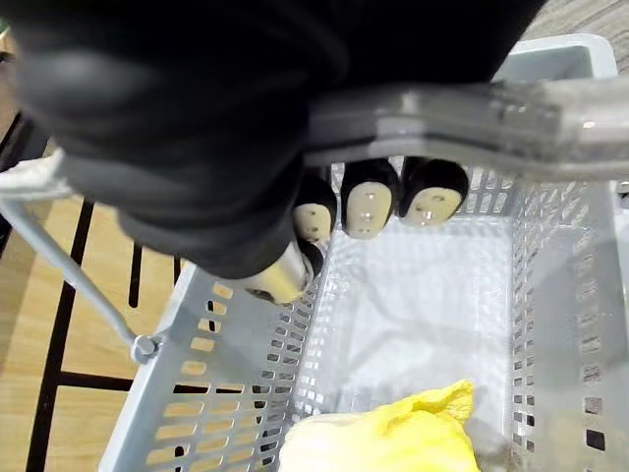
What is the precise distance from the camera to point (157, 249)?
69 millimetres

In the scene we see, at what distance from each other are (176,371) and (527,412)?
264mm

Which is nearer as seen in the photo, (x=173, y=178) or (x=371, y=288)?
(x=173, y=178)

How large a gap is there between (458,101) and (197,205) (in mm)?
57

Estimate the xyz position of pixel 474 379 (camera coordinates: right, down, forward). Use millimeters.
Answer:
(161, 126, 285)

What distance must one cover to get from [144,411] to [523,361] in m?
0.285

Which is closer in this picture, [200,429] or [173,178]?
[173,178]

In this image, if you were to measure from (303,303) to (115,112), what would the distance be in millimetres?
333

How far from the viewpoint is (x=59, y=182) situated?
0.084 metres

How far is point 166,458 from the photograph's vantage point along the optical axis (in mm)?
208

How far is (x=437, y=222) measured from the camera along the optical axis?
99mm

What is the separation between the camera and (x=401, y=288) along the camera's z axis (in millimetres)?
346

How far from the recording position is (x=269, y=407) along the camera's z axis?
30.3 centimetres

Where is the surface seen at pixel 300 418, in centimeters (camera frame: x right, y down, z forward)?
(-0.7, 19.0, 33.0)

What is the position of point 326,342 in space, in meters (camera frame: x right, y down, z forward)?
(0.024, 0.114, 0.355)

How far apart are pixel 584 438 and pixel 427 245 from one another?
0.762 ft

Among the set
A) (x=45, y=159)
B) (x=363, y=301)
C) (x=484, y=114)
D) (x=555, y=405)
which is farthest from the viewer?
(x=363, y=301)

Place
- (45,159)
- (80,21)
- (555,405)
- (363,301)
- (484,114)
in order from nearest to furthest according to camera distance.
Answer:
(80,21)
(484,114)
(45,159)
(555,405)
(363,301)

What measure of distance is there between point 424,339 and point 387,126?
30.0 centimetres

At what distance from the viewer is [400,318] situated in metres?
0.334

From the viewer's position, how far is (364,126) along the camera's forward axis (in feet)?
0.214

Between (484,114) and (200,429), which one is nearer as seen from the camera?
(484,114)

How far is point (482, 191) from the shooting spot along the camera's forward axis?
12.04 inches
